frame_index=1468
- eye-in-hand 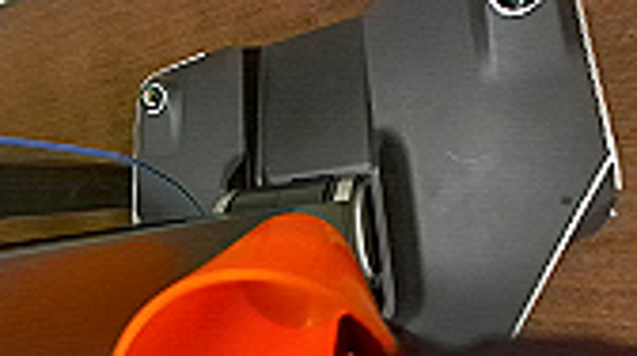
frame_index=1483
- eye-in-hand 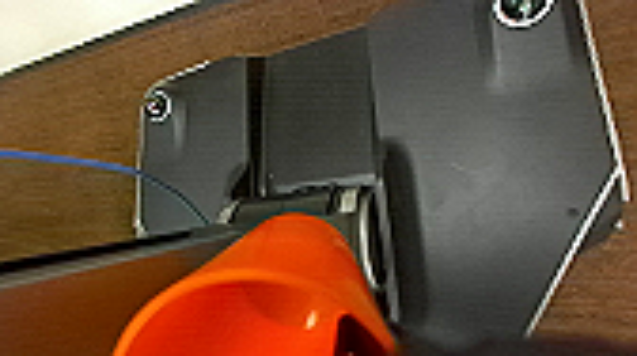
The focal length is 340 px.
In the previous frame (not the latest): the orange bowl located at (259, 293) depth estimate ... 19 centimetres
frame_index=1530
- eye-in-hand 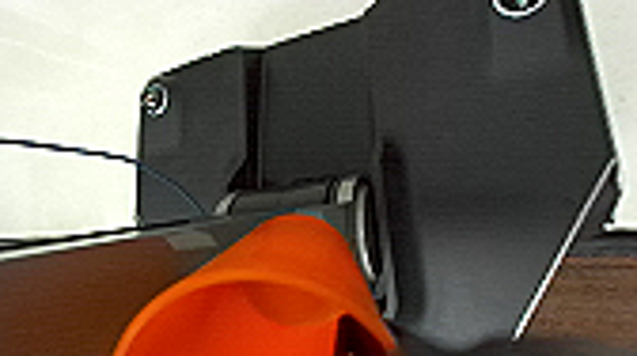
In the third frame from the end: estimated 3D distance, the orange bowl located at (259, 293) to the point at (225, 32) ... 70 centimetres
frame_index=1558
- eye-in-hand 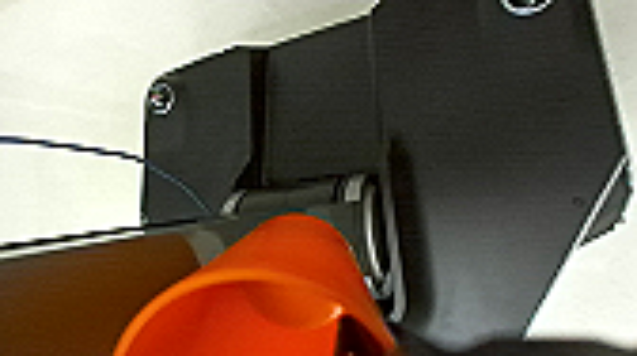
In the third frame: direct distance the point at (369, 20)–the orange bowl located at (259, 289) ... 38 centimetres
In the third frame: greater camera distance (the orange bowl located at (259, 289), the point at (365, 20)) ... the point at (365, 20)
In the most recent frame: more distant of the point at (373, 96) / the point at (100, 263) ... the point at (373, 96)
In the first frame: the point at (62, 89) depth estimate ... 97 centimetres
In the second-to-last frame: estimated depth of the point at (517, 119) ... 36 centimetres
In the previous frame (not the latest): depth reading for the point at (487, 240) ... 35 centimetres
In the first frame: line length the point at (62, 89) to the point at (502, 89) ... 112 centimetres
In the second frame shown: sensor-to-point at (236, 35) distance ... 78 centimetres
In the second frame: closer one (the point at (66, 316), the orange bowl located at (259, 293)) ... the point at (66, 316)
